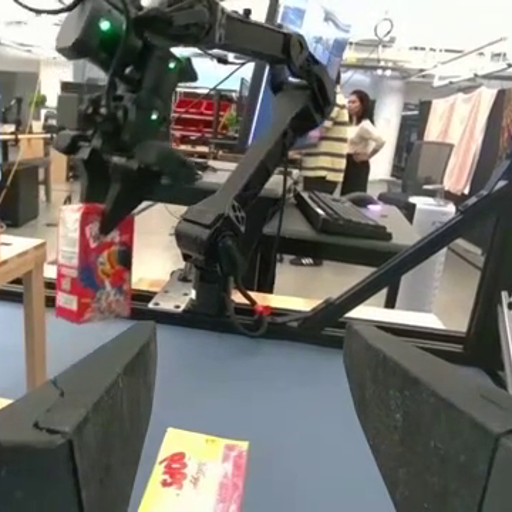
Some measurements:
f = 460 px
Tell me how wide the red box located at <94, 283> is. Answer in centimeters. Roughly is fine. I'd say 8cm.
Work out how long the red box located at <94, 283> is. Answer in centimeters. Roughly is fine. 12cm end to end.
I want to know how far the red box located at <94, 283> is from the camera. Answer in centimeters. Roughly is fine. Roughly 49cm.
how far the yellow box located at <195, 484> from the red box located at <94, 283>
Answer in centimeters. Roughly is fine. Best guess: 33cm.
What distance separates the yellow box located at <195, 484> from the camera in centimeters? Roughly is fine. Approximately 19cm.
